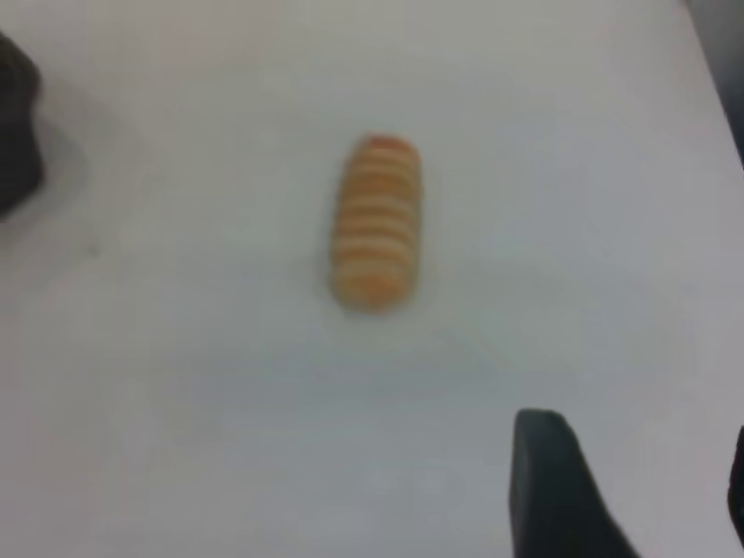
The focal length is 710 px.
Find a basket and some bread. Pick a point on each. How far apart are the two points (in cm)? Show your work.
Basket: at (18, 129), depth ≈ 51.3 cm
Bread: at (374, 224), depth ≈ 50.0 cm
Difference across the image ≈ 26.5 cm
Depth difference = 51.3 − 50.0 = 1.3 cm
Straight-line distance = √(difference across the image² + depth difference²) = √(26.5² + 1.3²) = 26.5 cm
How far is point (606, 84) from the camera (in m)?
0.632
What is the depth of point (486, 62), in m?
0.645
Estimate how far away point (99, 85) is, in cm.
62.4
